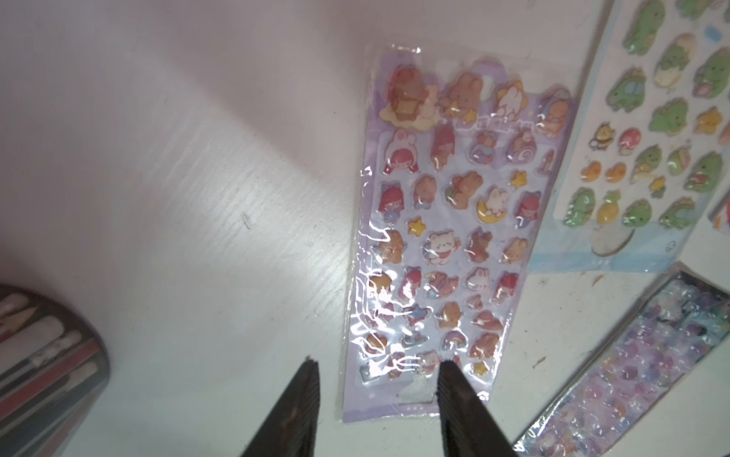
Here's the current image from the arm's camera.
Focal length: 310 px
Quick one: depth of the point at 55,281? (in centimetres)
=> Approx. 14.2 centimetres.
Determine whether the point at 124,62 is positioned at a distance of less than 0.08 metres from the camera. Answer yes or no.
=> No.
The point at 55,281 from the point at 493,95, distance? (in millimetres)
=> Approx. 203 millimetres.
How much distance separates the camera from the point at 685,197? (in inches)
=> Approx. 6.3 inches.
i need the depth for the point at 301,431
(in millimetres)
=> Approx. 78 millimetres.
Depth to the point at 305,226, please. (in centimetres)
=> Approx. 14.3 centimetres.
